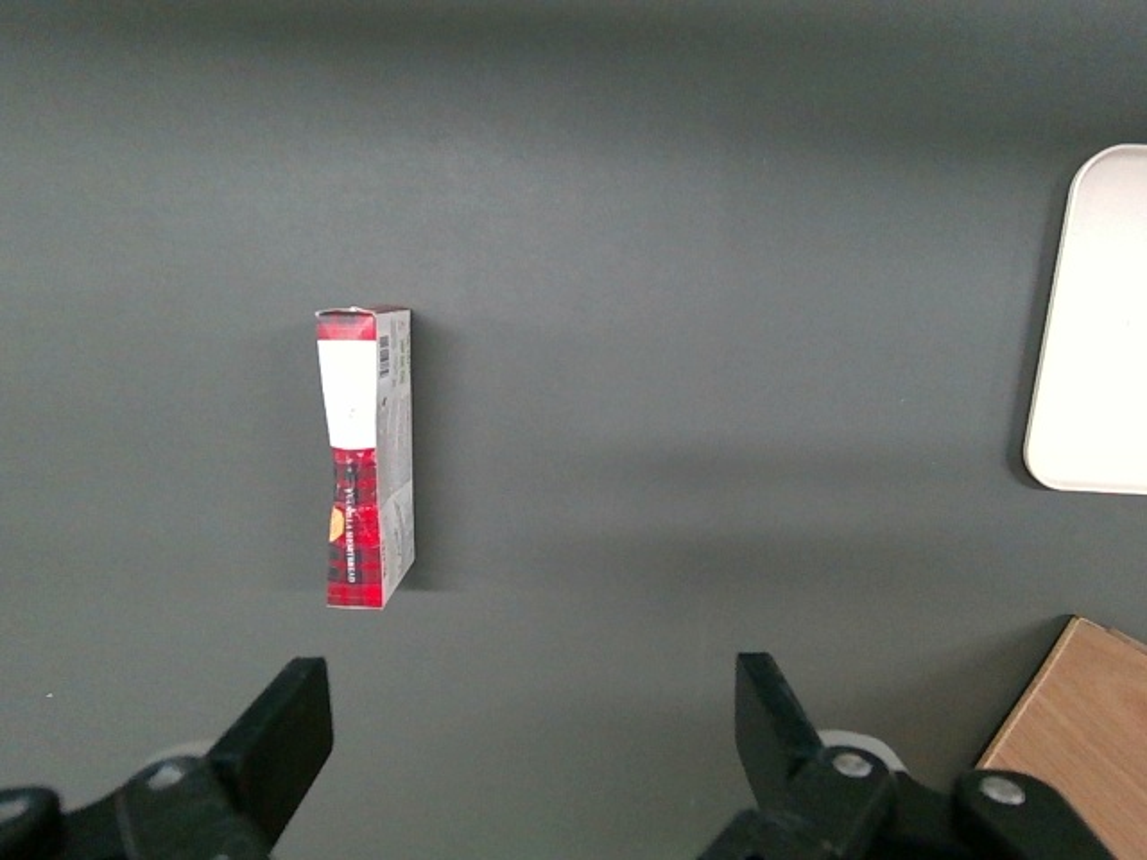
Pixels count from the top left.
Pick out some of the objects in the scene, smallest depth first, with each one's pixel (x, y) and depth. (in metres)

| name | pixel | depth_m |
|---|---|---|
| red and white box | [364, 353] | 0.430 |
| brown wooden block | [1079, 728] | 0.534 |
| white plastic tray | [1088, 412] | 0.540 |

